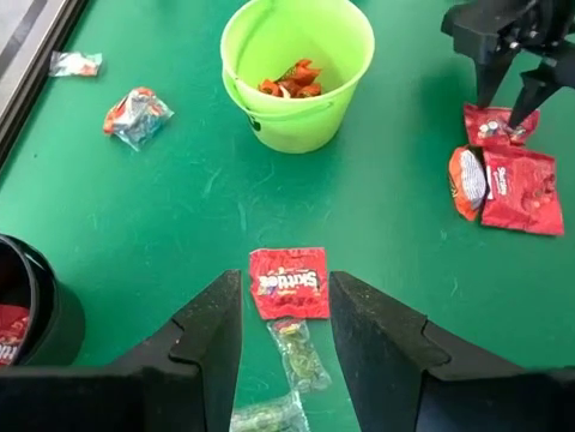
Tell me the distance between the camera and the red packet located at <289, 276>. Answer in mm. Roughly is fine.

Roughly 395 mm

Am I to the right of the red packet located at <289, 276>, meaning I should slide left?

Nope

